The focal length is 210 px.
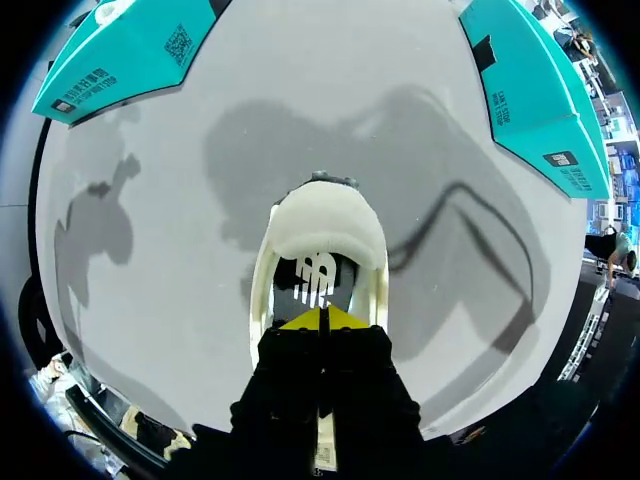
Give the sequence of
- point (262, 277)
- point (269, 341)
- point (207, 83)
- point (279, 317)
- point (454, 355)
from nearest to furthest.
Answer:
point (269, 341), point (262, 277), point (279, 317), point (207, 83), point (454, 355)

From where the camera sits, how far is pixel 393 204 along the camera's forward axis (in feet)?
0.633

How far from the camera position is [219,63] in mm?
165

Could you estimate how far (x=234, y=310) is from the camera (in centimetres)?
19.0

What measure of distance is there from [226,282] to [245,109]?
0.171 metres

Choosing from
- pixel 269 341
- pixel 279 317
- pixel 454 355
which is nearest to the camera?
pixel 269 341

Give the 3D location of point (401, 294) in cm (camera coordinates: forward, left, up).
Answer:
(20.1, -7.9, -6.6)

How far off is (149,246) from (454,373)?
443 mm

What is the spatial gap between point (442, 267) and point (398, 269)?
0.055 m

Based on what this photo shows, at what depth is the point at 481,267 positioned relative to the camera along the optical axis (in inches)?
8.19

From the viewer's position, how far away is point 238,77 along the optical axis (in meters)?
0.170

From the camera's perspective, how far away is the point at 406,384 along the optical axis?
215mm

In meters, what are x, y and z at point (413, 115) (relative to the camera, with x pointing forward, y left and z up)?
(0.187, -0.094, 0.122)

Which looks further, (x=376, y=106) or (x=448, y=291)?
(x=448, y=291)

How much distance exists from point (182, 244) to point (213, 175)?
7.7 centimetres

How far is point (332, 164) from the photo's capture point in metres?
0.186

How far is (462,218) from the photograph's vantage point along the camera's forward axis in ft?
0.657

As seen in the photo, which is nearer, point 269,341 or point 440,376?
point 269,341

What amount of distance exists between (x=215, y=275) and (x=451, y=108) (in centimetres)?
32.1

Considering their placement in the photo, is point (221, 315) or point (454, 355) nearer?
point (221, 315)

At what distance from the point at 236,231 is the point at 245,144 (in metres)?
0.082

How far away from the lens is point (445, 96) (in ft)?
0.617

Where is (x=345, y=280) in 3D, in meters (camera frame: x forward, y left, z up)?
(0.143, -0.014, -0.034)
